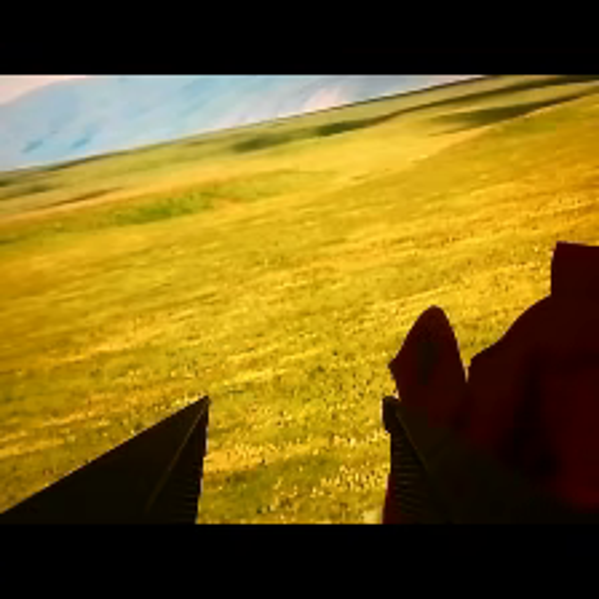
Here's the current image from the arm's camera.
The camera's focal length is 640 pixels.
Camera-to-spot at pixel (188, 209) range? Reply in plain English.
The distance between the camera and the spot at pixel (188, 209) comes out to 36.9 cm.

Camera-to-spot at pixel (242, 188) range? Reply in plain English.
The distance between the camera and the spot at pixel (242, 188) comes out to 36.8 cm.

Camera-to-spot at pixel (517, 108) range? Reply in plain English.
The distance between the camera and the spot at pixel (517, 108) comes out to 35.9 cm.

Camera-to-spot at pixel (172, 159) range? Reply in plain English.
The distance between the camera and the spot at pixel (172, 159) comes out to 36.9 cm.

